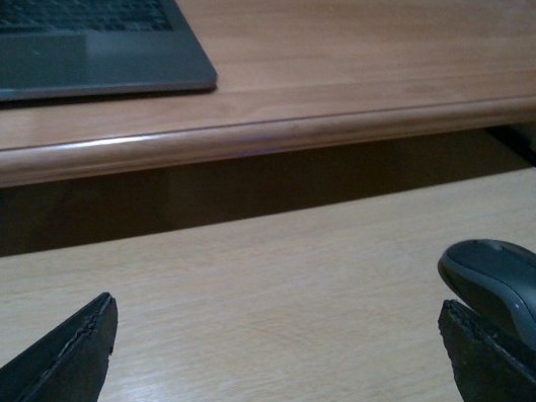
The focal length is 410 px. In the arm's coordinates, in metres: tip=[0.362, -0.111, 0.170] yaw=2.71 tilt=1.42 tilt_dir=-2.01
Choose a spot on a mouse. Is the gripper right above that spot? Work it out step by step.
Mouse: pixel (509, 291)
Spot straight below the gripper: below the picture
Error right in the picture ~ 0.159 m
Error up in the picture ~ 0.099 m
Picture right, in the arm's axes = (cos(yaw), sin(yaw)) = (cos(2.71), sin(2.71)) = (-0.908, 0.418)
Picture up, in the arm's axes = (-sin(yaw), cos(yaw)) = (-0.418, -0.908)
Move = error right * picture right + error up * picture up = 0.159 * (-0.908, 0.418) + 0.099 * (-0.418, -0.908) = (-0.186, -0.023) m
Goal = tip + move = (0.362, -0.111) + (-0.186, -0.023) = (0.176, -0.134) m
Length of the move = sqrt((-0.186)**2 + (-0.023)**2) = 0.187 m
Lined up (within 0.02 m)? 0.187 >= 0.02, so no
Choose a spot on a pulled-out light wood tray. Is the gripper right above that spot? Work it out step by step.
Pulled-out light wood tray: pixel (224, 313)
Spot straight below the gripper: below the picture
Error right in the picture ~ -0.011 m
Error up in the picture ~ 0.095 m
Picture right, in the arm's axes = (cos(yaw), sin(yaw)) = (cos(2.71), sin(2.71)) = (-0.908, 0.418)
Picture up, in the arm's axes = (-sin(yaw), cos(yaw)) = (-0.418, -0.908)
Move = error right * picture right + error up * picture up = -0.011 * (-0.908, 0.418) + 0.095 * (-0.418, -0.908) = (-0.030, -0.091) m
Goal = tip + move = (0.362, -0.111) + (-0.030, -0.091) = (0.332, -0.202) m
Length of the move = sqrt((-0.030)**2 + (-0.091)**2) = 0.096 m
Lined up (within 0.02 m)? 0.096 >= 0.02, so no
